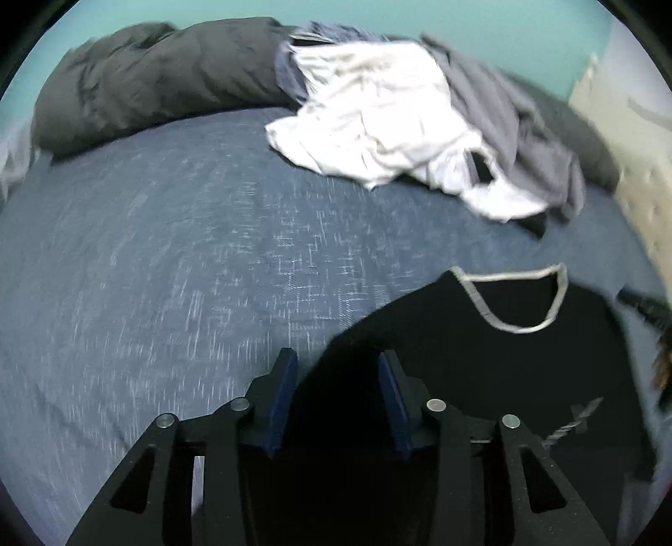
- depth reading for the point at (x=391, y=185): 286 mm
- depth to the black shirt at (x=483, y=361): 176 mm
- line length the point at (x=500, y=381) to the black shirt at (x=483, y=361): 25 mm
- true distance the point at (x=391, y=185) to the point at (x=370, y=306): 166 mm
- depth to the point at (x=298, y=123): 291 mm
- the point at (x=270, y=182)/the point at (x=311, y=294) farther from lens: the point at (x=270, y=182)
